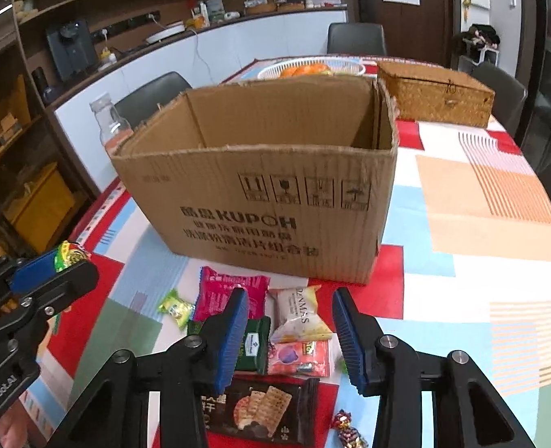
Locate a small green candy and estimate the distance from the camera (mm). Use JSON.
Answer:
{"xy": [175, 306], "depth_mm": 236}

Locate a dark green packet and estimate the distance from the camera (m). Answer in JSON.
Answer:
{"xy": [254, 346], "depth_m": 0.188}

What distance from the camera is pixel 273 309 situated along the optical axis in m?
0.228

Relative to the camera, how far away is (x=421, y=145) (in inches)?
14.24

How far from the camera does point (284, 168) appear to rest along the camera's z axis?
0.143 meters

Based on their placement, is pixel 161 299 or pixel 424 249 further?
pixel 161 299

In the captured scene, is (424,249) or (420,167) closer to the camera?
(424,249)

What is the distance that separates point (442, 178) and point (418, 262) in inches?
6.29

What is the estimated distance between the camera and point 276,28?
4.915 ft

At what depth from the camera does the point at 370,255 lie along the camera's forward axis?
18.6 cm

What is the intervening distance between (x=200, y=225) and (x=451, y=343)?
0.259 m

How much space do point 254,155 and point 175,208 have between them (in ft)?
0.358

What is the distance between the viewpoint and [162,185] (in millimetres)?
192

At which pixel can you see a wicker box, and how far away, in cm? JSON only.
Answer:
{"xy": [436, 94], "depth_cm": 36.9}

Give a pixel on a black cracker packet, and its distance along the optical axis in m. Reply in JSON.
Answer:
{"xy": [264, 408], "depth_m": 0.157}

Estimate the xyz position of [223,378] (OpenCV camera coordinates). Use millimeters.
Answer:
(-17, 49, 68)

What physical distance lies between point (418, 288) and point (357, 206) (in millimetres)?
134

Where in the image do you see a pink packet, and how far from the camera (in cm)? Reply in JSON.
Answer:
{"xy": [216, 290], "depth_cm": 22.6}

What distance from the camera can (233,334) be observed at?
88 mm

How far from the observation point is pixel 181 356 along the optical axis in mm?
69

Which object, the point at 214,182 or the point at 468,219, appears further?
the point at 468,219

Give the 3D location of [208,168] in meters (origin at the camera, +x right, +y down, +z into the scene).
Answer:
(-0.045, -0.037, 0.161)

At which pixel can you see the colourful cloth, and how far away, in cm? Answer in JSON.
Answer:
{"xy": [489, 231], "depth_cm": 23.1}
